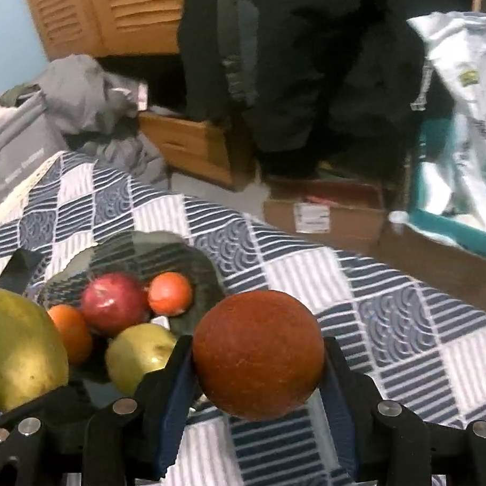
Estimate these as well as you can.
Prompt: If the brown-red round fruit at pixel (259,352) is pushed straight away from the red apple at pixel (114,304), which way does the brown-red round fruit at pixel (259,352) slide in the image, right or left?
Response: right

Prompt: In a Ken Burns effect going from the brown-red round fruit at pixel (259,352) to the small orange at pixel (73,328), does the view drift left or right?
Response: left

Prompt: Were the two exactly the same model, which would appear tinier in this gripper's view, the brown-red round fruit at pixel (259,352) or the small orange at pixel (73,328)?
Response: the small orange

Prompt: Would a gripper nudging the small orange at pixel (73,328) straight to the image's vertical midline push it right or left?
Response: right

